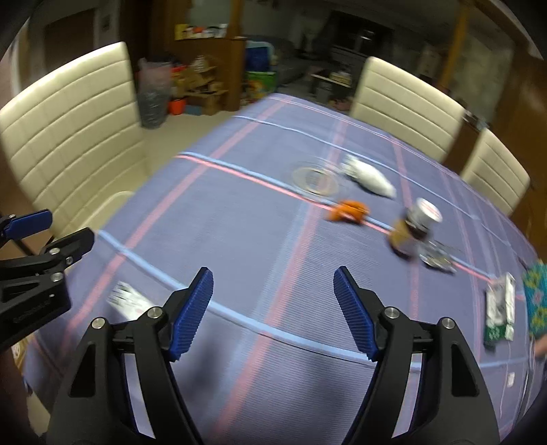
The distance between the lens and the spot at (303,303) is 7.0 in.
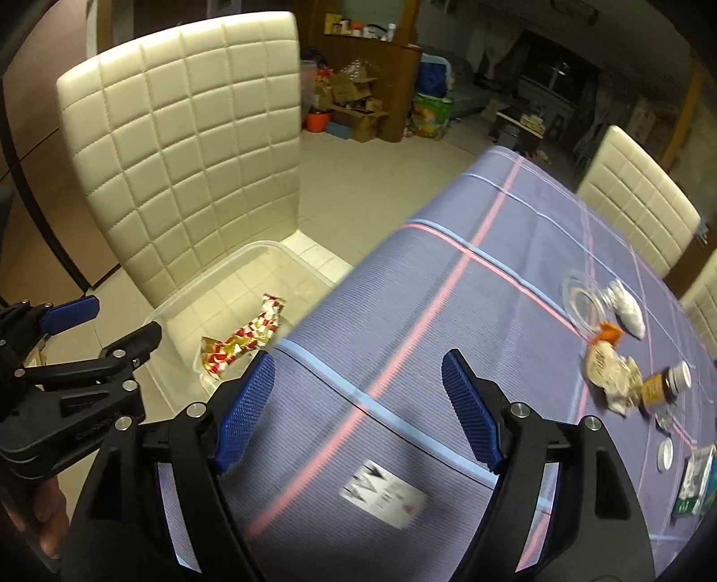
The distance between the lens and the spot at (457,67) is 131.5 in.
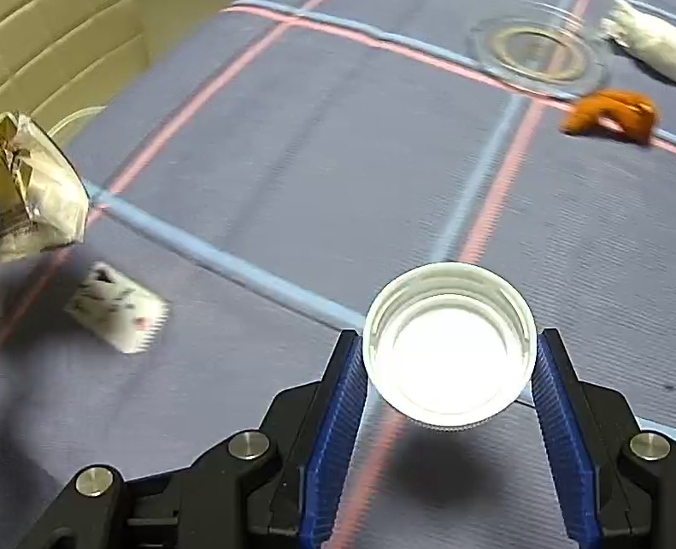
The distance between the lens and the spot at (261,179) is 9.3 in.
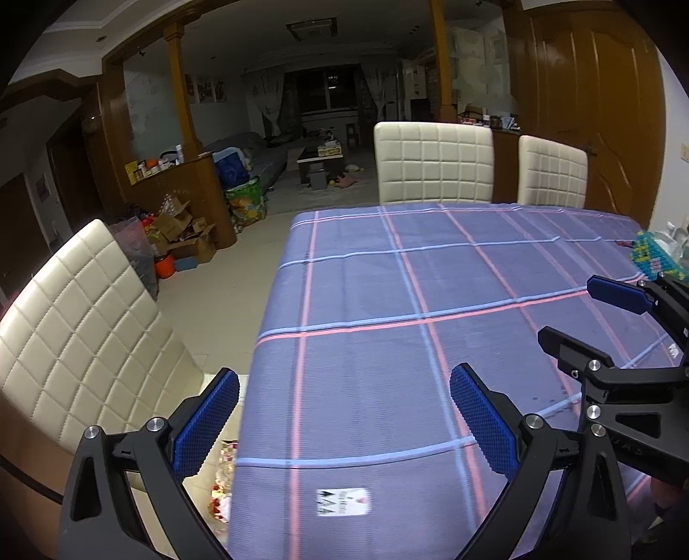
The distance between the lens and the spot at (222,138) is 141.9 in.
